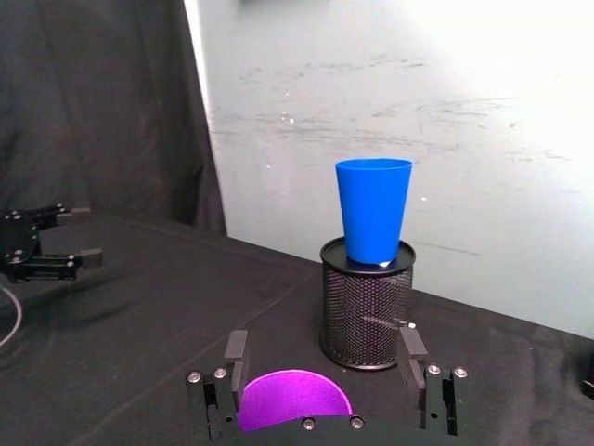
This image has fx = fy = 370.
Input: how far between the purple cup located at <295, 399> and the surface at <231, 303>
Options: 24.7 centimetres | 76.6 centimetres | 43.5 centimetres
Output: 24.7 centimetres
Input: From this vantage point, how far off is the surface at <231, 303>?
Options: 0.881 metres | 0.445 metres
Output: 0.445 metres
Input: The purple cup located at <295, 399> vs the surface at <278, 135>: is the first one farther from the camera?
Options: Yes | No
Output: No
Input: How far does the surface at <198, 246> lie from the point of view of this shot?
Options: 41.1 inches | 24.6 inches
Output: 24.6 inches
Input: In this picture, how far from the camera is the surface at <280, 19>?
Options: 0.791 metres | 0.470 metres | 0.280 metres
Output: 0.791 metres
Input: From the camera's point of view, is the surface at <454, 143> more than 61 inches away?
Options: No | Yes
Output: No
